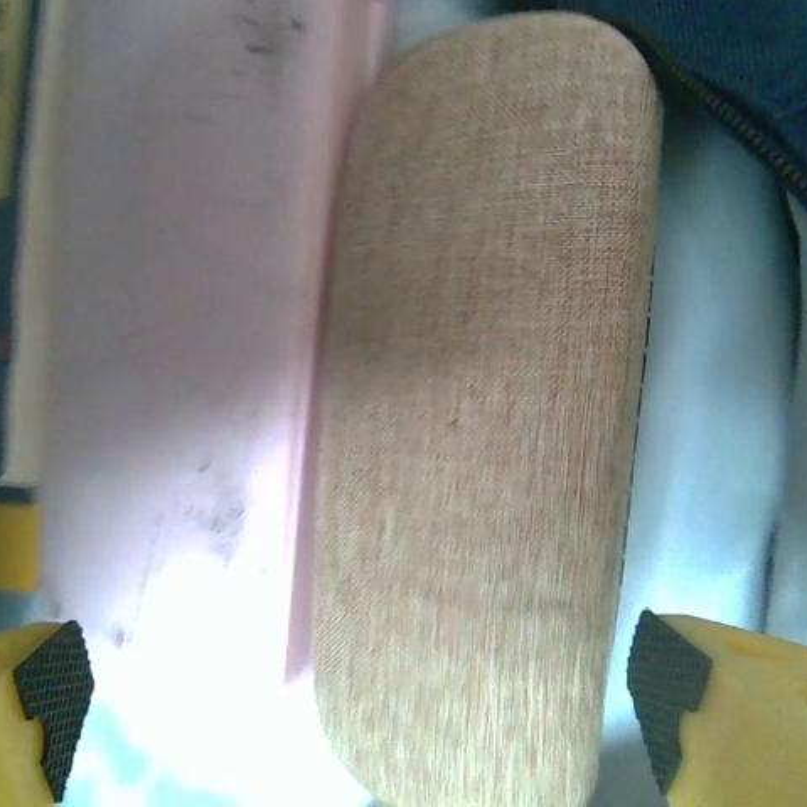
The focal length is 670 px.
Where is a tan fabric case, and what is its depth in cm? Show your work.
Pixel: (479, 403)
Endpoints: (319, 394), (636, 423)
Size in pixels = sqrt((636 - 319)^2 + (423 - 394)^2) = 318 px
Physical size ≈ 6.0 cm
Depth = focal length * physical size / size in pixels = 670 * 6.0 / 318 = 12.6 cm
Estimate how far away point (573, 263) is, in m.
0.109
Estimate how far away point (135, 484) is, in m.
0.160
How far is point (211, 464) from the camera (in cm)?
14.9
